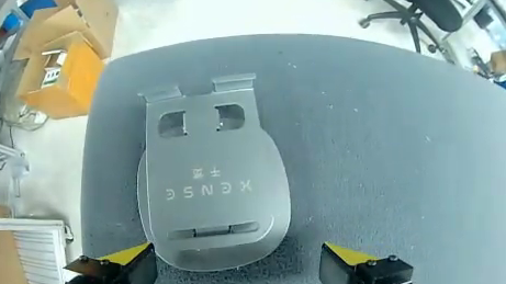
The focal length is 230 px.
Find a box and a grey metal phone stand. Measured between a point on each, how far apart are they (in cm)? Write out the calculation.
Box: pixel (57, 89), depth ≈ 70.5 cm
Grey metal phone stand: pixel (213, 195), depth ≈ 10.7 cm
Gap across the image ≈ 81.7 cm
Depth gap = 70.5 - 10.7 = 59.8 cm
Distance = sqrt(gap across the image^2 + depth gap^2) = sqrt(81.7^2 + 59.8^2) = 101.2 cm
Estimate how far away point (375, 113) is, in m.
0.140
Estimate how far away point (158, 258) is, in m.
0.121
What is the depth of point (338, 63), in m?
0.149
